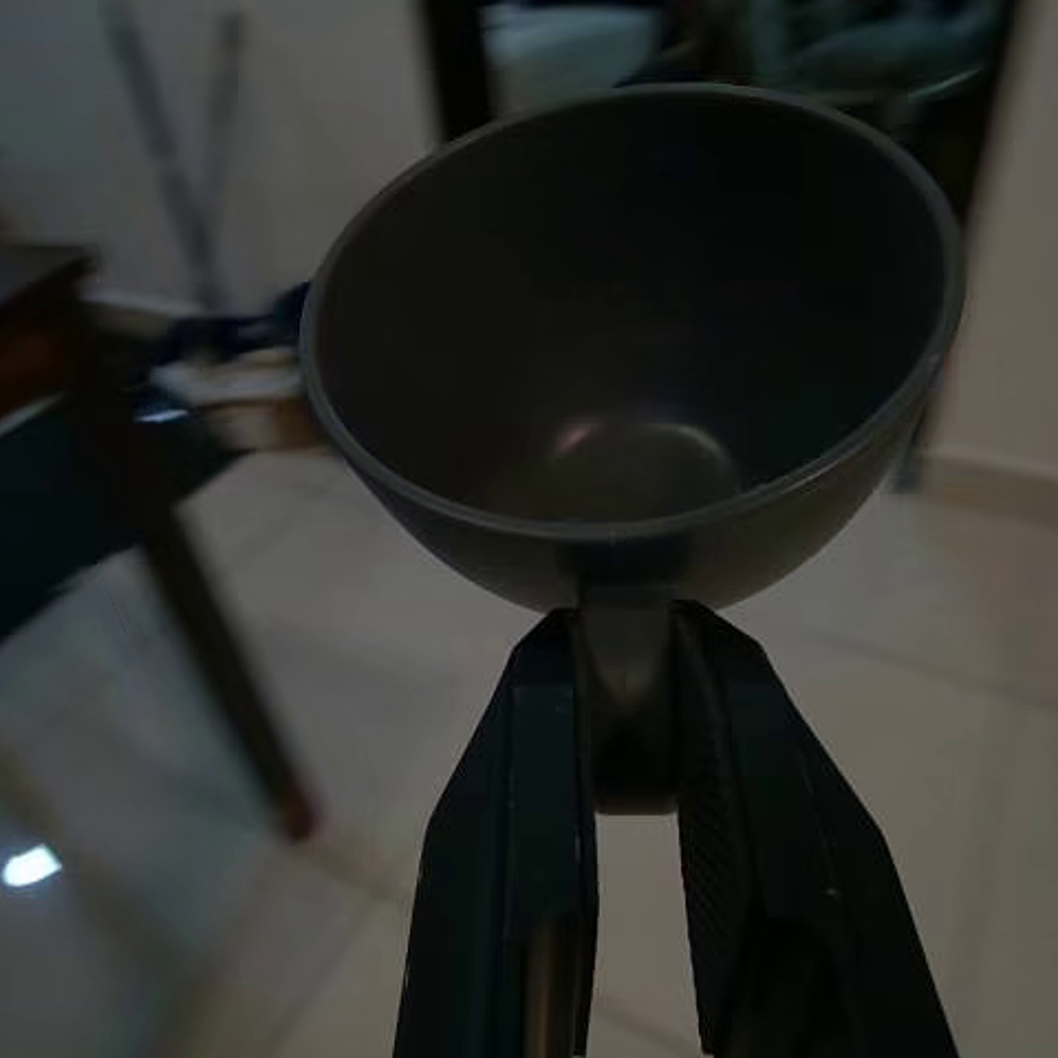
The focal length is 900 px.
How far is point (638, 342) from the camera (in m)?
0.156
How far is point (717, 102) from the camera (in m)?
0.123
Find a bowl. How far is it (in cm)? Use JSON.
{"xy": [638, 342], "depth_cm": 15.6}
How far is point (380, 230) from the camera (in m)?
0.125
